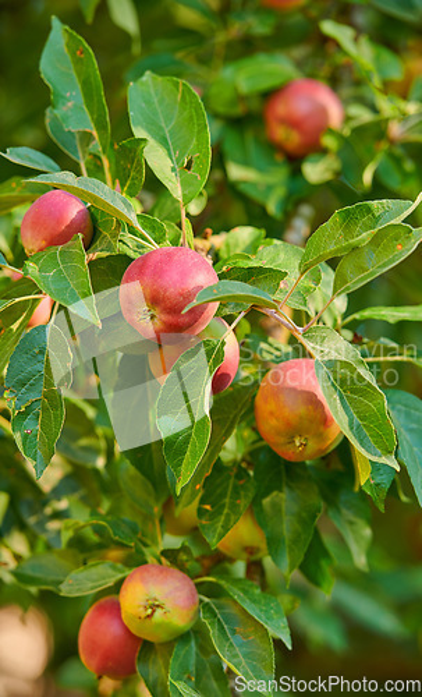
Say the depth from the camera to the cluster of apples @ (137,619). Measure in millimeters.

749

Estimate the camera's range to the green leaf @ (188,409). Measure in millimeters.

660

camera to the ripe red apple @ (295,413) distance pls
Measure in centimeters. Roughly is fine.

72

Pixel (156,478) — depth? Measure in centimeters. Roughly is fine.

82

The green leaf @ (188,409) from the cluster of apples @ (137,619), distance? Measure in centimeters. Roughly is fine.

18

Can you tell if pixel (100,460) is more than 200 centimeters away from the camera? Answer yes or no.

No.

